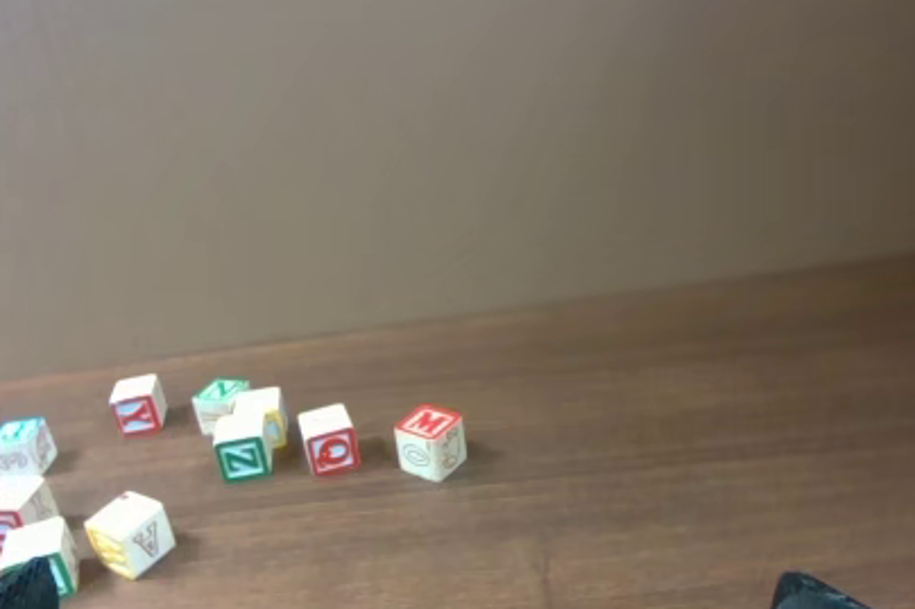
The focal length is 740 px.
distance between the bee-and-Y cube at (19, 501) and the animal cube at (130, 530) (centimetres):
8.5
the bee-and-Y cube at (19, 501) depth from viewpoint (centimetres):
41.6
width across the animal cube at (130, 530) (centimetres):
4.0
